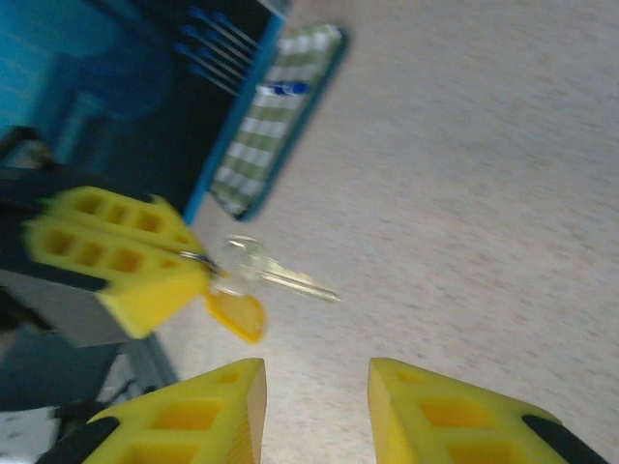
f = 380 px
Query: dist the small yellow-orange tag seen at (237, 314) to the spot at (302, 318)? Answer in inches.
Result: around 9.5 inches
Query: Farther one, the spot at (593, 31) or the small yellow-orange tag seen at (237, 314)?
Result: the spot at (593, 31)
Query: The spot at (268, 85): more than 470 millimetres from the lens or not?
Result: yes
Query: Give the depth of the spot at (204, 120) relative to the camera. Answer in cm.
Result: around 76.7 centimetres
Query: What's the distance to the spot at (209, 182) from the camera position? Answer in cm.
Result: around 68.3 centimetres
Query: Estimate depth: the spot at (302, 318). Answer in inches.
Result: around 15.8 inches
